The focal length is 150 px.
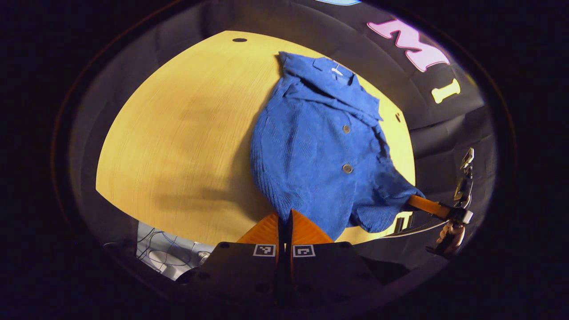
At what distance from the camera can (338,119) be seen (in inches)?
12.06

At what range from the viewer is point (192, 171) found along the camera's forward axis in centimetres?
20.9

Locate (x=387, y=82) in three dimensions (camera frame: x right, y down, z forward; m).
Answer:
(0.478, -0.423, 0.418)

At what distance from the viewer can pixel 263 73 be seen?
0.992 feet

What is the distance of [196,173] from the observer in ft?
0.69

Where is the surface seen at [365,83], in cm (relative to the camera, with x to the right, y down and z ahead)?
(42.5, -47.4, 54.0)

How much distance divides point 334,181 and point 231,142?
211mm

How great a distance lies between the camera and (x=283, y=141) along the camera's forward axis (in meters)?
0.24

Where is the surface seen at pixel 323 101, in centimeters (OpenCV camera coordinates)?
(9.3, -16.4, 29.4)

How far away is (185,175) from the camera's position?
203 millimetres

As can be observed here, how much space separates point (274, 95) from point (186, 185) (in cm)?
26.1

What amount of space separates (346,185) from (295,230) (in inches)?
8.22

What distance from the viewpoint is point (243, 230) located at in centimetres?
21.4

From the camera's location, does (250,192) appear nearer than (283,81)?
Yes

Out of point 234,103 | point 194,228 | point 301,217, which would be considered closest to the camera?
point 301,217

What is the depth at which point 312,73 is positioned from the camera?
29.0 cm

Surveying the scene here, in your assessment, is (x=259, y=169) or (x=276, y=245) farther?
(x=259, y=169)

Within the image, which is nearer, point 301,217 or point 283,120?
point 301,217

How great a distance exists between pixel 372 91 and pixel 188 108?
79.7cm

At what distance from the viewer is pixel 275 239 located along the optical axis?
0.09 meters

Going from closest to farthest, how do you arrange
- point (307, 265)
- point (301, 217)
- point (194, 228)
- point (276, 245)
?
point (307, 265) → point (276, 245) → point (301, 217) → point (194, 228)

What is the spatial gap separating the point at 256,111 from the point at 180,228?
0.30 meters

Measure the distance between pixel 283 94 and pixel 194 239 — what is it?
0.37m
